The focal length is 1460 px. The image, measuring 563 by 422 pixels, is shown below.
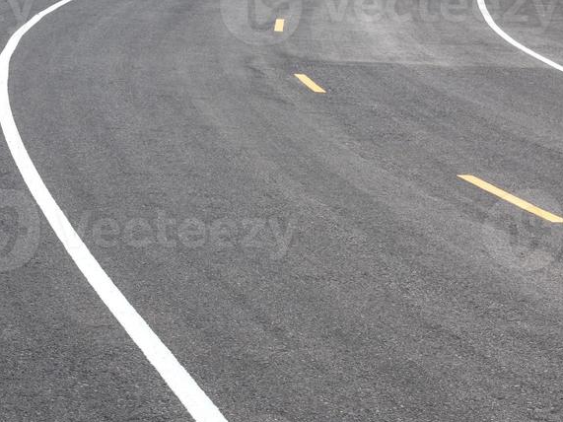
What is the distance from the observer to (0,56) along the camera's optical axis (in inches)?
712

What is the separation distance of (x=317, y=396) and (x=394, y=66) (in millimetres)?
11616

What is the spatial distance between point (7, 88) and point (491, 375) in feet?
32.1

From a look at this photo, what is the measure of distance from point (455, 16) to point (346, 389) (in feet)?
56.0

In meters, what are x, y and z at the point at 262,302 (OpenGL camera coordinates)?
(-0.11, -0.53, -8.52)

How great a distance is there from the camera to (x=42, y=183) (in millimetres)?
11551

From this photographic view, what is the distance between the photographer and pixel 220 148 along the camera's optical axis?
1307 cm

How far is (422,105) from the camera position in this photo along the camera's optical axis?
50.4ft

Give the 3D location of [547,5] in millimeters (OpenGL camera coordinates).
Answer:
(4621, 3565, -25297)

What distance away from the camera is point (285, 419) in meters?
6.70

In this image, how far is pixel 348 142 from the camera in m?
13.4

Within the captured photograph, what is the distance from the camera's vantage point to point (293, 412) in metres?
6.77

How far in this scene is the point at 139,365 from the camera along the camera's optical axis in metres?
7.42

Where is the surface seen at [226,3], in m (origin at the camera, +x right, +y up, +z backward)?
(-0.90, 3.39, -24.02)

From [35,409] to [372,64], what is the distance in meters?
12.1

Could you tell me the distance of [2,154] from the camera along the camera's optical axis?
41.6 ft

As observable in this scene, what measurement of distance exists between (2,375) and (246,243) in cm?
288
